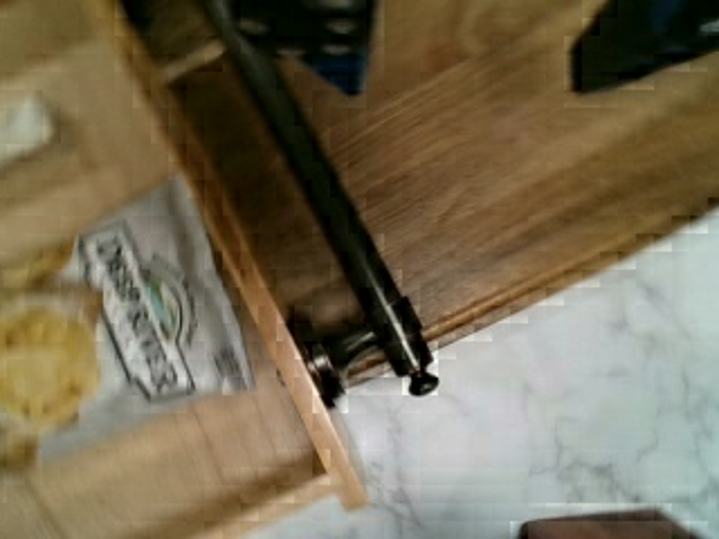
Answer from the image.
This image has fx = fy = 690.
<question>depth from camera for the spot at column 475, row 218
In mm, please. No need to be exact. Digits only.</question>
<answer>424</answer>
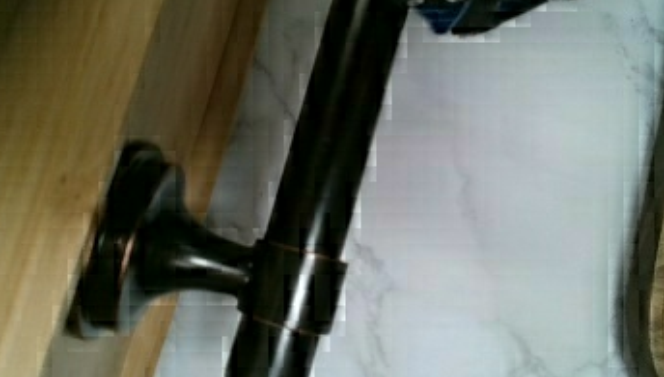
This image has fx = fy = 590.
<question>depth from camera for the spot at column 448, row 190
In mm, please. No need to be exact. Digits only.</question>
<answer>251</answer>
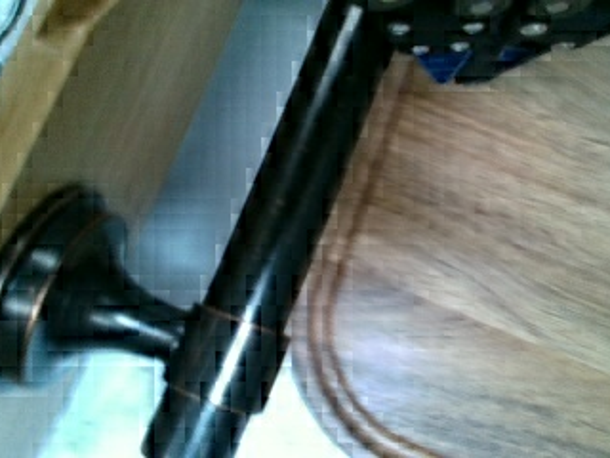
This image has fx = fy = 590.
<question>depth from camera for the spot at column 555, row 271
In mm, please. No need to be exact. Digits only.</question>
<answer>216</answer>
